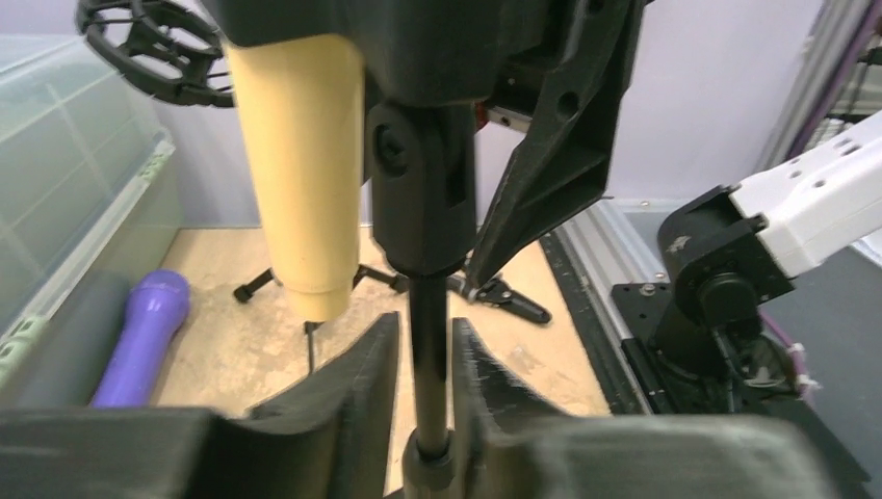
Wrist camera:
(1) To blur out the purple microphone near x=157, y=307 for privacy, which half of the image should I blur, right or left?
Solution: left
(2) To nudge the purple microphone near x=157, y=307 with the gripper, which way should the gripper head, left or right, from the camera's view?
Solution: left
